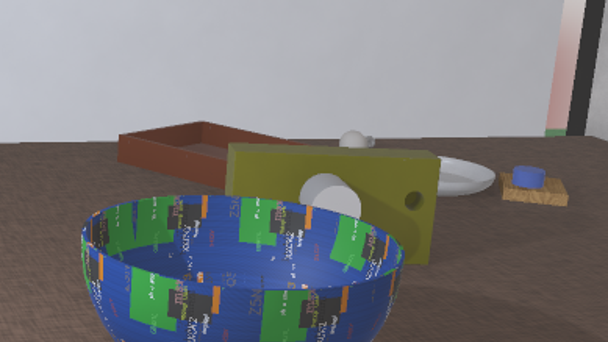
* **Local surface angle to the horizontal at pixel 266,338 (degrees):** 75
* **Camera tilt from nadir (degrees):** 77
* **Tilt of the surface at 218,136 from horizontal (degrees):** 89
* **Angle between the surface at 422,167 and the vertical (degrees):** 1
